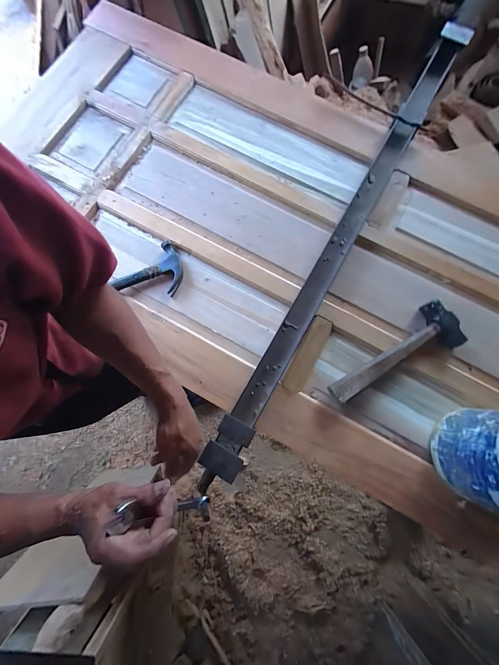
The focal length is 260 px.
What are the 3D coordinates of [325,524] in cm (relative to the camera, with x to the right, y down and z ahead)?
(32.9, 83.3, 111.0)

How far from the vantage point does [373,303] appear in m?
0.569

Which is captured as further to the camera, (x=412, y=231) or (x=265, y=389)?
(x=412, y=231)

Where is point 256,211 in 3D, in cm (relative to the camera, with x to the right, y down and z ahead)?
(1.6, -28.9, 61.4)

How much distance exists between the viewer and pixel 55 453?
3.829ft

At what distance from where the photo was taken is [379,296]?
56.8 centimetres

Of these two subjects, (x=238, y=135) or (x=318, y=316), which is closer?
(x=318, y=316)

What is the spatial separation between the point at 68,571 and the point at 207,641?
0.749 metres

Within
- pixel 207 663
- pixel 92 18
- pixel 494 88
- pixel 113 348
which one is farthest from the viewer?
pixel 494 88

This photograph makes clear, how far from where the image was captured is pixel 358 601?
1.062 metres

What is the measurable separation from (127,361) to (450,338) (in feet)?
2.058

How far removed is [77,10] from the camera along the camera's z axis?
1.190 meters

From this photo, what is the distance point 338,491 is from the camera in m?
1.134

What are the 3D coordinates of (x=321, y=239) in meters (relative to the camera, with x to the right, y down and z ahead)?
(0.165, -0.214, 0.589)

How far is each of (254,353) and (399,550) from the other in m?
1.241

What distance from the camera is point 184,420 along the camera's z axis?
0.363 meters

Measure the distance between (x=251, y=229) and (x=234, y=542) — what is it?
1.228 metres

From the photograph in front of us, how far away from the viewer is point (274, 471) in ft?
3.766

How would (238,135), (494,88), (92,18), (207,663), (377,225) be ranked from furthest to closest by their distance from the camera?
(494,88)
(207,663)
(92,18)
(238,135)
(377,225)

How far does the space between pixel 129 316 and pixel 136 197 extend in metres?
0.422

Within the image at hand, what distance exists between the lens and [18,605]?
59.3 cm

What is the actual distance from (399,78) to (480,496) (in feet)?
6.105

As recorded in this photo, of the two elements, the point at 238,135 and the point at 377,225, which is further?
the point at 238,135
